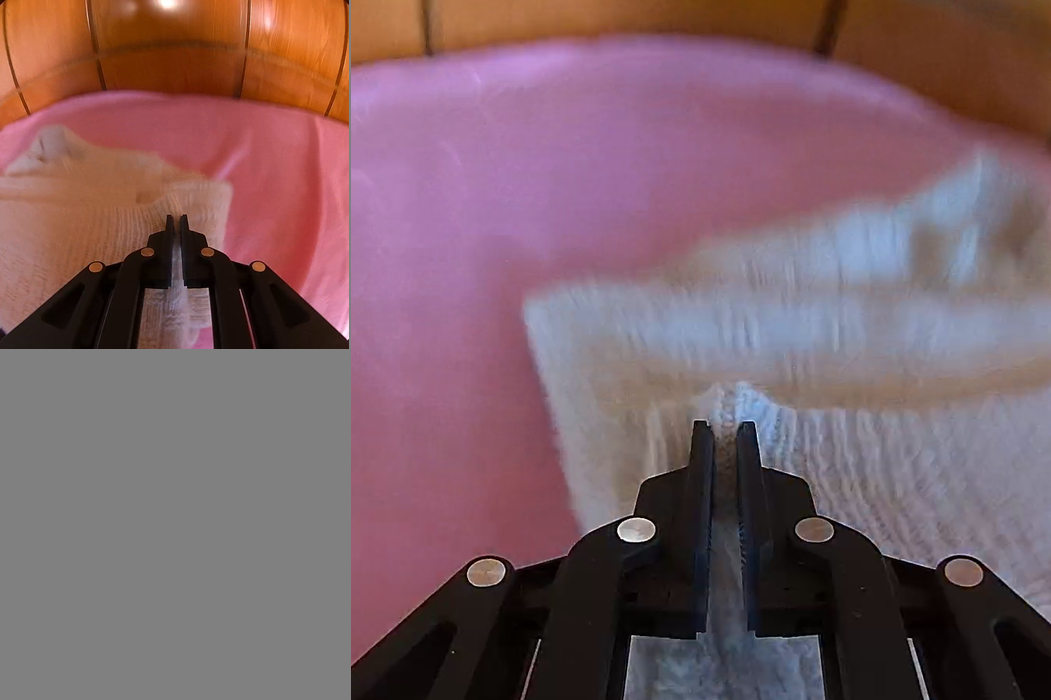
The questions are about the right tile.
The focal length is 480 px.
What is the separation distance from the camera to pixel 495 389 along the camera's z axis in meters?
0.158

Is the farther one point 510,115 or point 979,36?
point 979,36

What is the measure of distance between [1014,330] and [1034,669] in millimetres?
189

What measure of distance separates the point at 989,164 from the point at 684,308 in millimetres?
201

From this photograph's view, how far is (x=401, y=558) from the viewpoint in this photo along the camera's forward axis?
116 millimetres

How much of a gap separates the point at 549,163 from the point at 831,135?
0.209 meters

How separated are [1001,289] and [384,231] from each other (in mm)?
313

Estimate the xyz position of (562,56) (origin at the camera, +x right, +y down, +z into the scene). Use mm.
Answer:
(-114, -231, 318)

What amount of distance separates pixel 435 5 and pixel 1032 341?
19.97 inches

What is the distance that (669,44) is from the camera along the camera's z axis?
1.139 ft

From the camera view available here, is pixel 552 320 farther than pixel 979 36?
No

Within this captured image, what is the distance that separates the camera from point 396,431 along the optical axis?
0.140 meters

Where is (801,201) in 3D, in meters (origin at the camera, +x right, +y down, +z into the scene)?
(0.057, -0.084, 0.258)

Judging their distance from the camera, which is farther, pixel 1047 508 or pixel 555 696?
pixel 1047 508

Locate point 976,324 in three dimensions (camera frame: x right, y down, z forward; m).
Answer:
(0.125, -0.010, 0.192)

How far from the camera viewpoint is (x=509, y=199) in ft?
0.718

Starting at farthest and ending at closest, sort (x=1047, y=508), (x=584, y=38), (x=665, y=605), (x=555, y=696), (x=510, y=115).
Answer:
(x=584, y=38), (x=510, y=115), (x=1047, y=508), (x=665, y=605), (x=555, y=696)

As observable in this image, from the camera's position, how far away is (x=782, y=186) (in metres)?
0.264

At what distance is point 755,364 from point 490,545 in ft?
0.352

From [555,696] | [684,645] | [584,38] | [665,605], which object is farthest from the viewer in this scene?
[584,38]

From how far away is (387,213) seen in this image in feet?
0.659

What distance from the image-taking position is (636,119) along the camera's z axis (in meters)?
0.282

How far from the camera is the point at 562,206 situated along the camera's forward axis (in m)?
0.222
